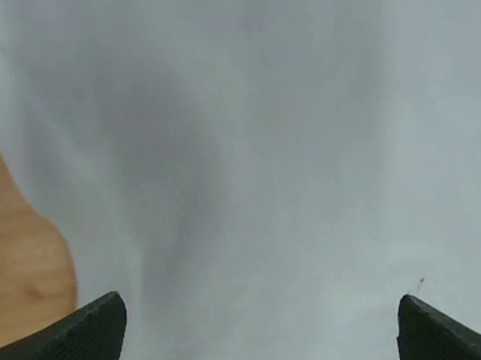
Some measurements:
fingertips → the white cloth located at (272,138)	9.5 centimetres
